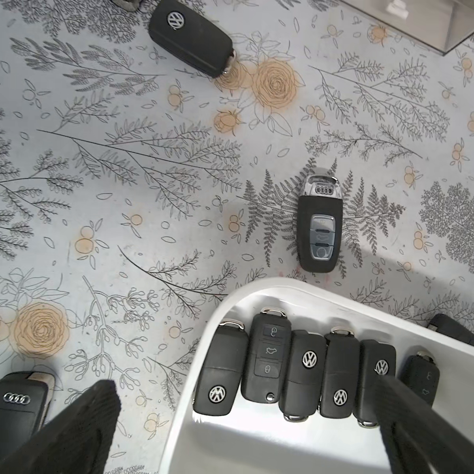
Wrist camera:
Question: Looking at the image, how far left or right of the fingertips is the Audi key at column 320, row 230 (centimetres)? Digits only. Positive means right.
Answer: +6.7

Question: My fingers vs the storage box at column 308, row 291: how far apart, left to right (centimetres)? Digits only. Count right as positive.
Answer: +4.3

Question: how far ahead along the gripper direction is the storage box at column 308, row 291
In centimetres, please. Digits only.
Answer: 7.5

